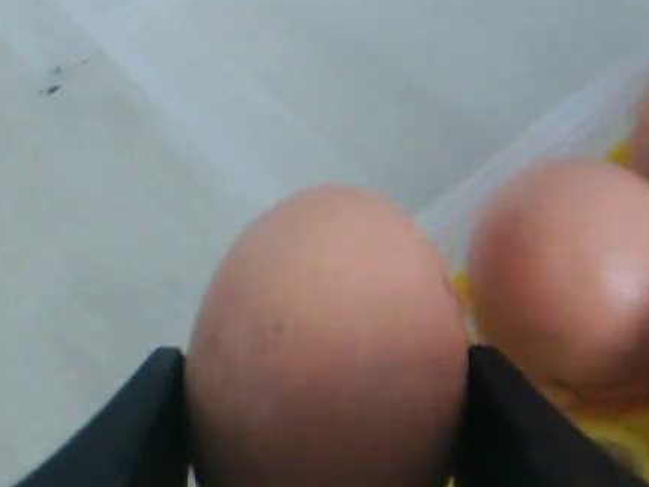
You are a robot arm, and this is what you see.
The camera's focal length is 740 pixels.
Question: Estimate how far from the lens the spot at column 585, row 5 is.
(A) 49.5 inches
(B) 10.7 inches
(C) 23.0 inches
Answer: (B) 10.7 inches

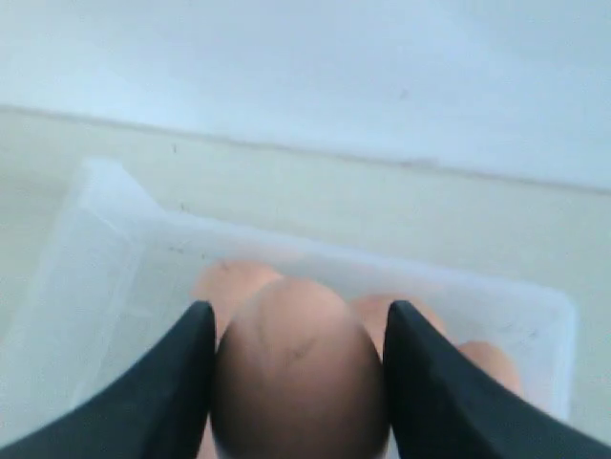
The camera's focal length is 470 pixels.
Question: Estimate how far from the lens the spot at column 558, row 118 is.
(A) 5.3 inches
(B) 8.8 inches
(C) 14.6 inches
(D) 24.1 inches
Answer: (B) 8.8 inches

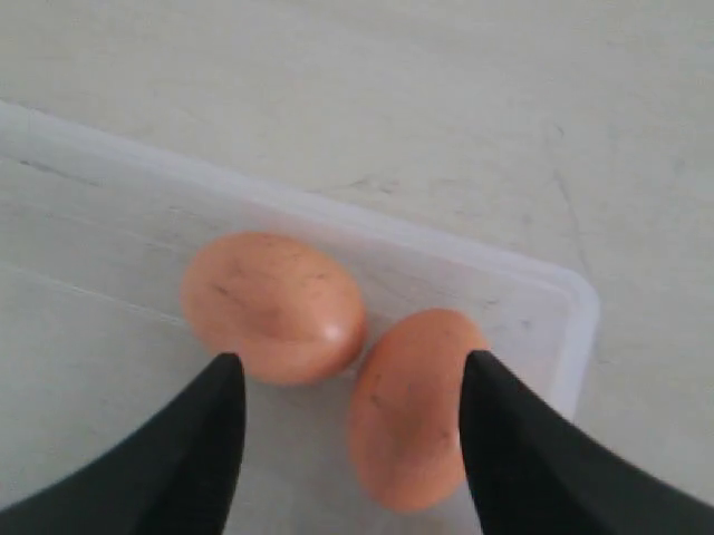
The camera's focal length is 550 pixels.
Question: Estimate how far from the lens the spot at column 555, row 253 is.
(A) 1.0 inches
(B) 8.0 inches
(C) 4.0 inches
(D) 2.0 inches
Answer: (B) 8.0 inches

